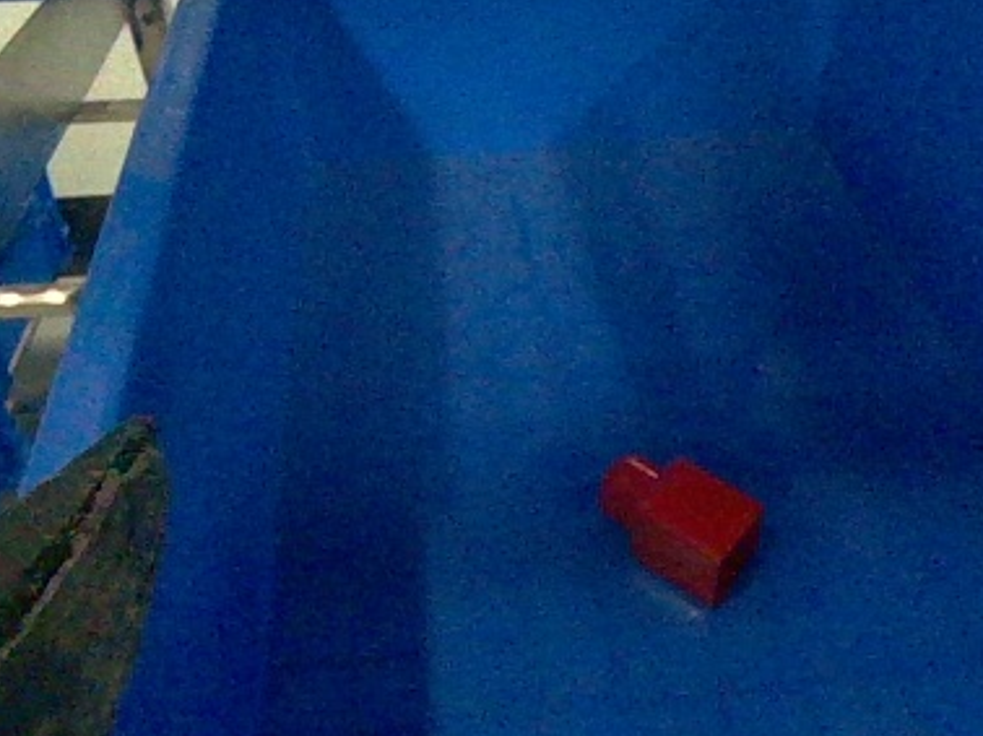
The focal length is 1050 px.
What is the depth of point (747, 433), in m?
0.451
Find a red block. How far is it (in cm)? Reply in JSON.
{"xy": [690, 526], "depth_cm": 37.2}
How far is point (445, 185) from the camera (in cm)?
59.7
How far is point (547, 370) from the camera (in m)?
0.486
